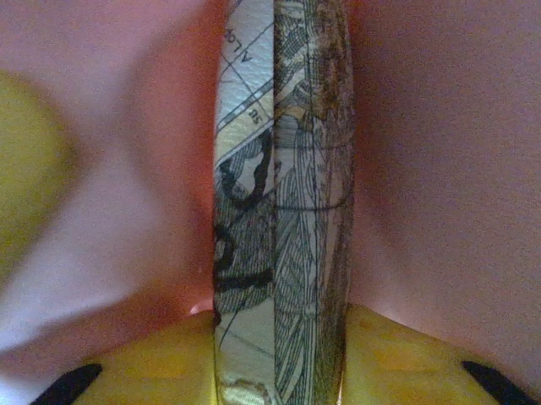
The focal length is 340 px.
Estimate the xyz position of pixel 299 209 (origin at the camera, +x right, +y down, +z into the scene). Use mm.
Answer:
(6, 1, 73)

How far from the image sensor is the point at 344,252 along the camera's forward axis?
0.083 m

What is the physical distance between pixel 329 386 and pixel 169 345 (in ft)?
0.128

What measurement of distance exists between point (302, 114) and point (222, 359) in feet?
0.189

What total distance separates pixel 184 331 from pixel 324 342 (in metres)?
0.033

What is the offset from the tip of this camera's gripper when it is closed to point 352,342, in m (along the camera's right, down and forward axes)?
(0.016, -0.004, -0.019)

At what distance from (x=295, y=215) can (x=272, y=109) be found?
0.023 meters

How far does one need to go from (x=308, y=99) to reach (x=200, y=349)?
0.059 meters

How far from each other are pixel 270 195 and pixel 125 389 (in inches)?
1.78

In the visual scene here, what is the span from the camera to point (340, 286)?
81 millimetres

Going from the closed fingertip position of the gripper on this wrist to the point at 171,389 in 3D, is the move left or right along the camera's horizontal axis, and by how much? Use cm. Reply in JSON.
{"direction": "left", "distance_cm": 1.9}

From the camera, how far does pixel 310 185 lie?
7.3 cm

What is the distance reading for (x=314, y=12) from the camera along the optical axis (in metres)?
0.073

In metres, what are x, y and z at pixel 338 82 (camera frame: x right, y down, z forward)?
(0.016, -0.029, 0.077)

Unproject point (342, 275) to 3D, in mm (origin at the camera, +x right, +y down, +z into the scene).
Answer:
(18, 17, 82)

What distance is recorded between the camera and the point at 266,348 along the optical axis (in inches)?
2.91

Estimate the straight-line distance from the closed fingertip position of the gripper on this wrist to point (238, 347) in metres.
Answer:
0.021

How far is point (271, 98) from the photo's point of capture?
2.77 inches

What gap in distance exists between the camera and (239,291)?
2.90 inches

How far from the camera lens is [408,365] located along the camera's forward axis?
0.067 meters

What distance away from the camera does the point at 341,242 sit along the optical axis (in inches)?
3.16
